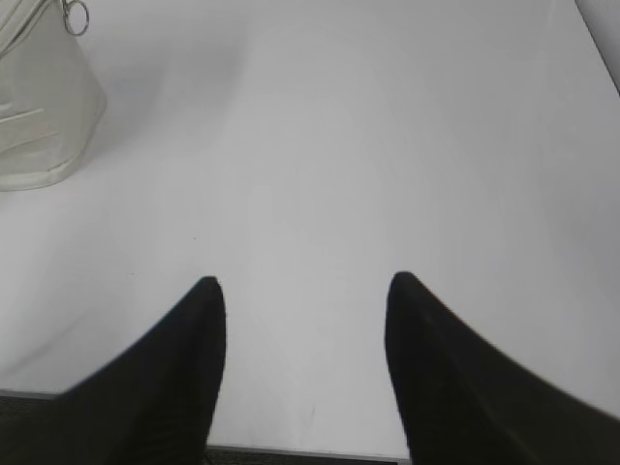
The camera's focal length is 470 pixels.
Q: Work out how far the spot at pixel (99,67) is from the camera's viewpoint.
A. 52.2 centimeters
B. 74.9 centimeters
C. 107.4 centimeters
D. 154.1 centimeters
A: A
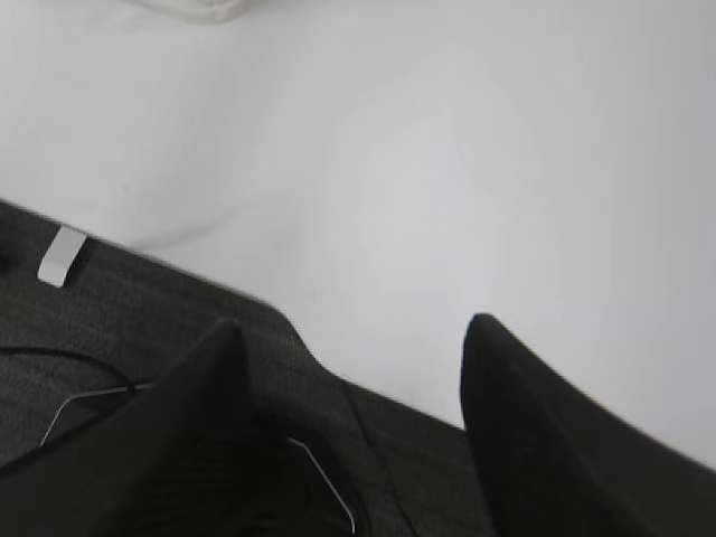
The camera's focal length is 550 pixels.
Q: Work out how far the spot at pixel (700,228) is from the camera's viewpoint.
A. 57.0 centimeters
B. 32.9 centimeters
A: B
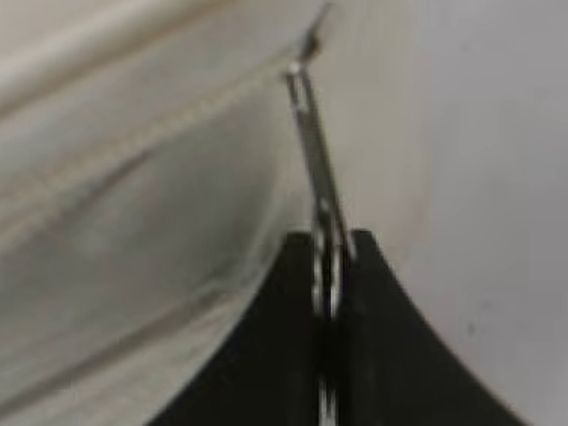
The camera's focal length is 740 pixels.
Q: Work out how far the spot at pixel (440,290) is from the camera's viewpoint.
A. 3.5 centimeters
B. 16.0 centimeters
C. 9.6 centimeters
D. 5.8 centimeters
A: B
